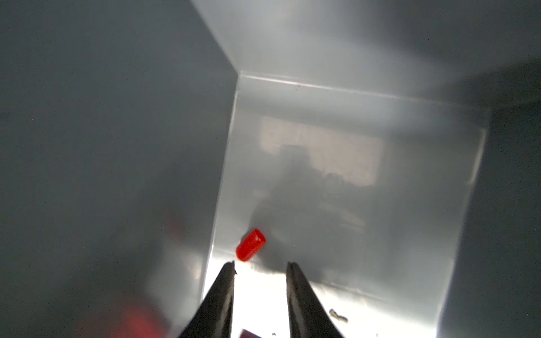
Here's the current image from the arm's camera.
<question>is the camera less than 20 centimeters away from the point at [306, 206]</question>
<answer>Yes.</answer>
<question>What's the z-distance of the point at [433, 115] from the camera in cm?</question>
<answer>It's 10 centimeters away.</answer>
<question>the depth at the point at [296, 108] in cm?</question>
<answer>11 centimeters or so.</answer>
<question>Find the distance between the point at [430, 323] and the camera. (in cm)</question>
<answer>I'd say 10 centimeters.</answer>
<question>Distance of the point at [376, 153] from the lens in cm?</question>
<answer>It's about 10 centimeters away.</answer>
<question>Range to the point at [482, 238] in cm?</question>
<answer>9 centimeters or so.</answer>
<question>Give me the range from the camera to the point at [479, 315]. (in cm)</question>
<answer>About 9 centimeters.</answer>
